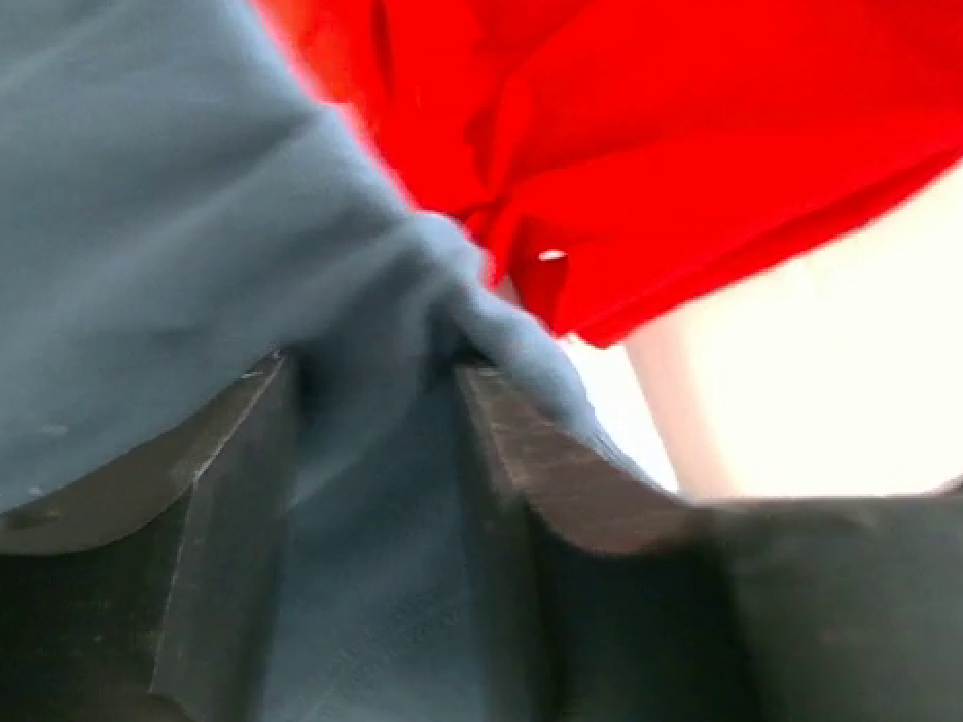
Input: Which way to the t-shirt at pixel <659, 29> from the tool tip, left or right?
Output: right
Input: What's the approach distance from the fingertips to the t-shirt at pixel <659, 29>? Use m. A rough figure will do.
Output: ~0.37 m
